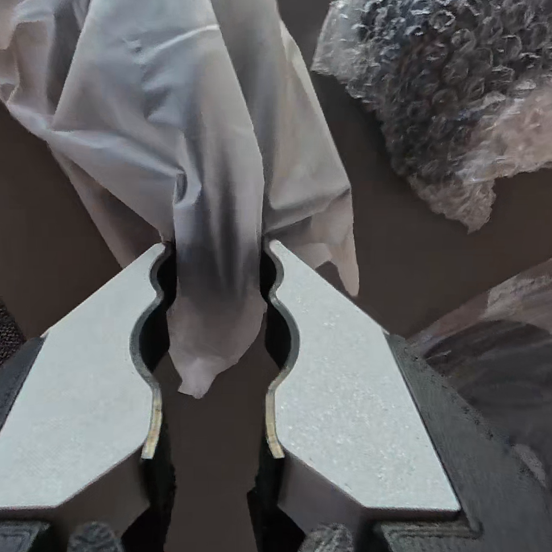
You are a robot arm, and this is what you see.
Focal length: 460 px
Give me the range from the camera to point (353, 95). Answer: about 22 centimeters
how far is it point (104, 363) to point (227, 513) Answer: about 11 centimeters
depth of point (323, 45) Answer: about 22 centimeters
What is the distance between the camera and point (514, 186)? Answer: about 27 centimeters
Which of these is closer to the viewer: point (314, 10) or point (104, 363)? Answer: point (104, 363)
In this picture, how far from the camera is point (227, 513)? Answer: about 17 centimeters
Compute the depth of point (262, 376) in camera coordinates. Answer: about 18 centimeters
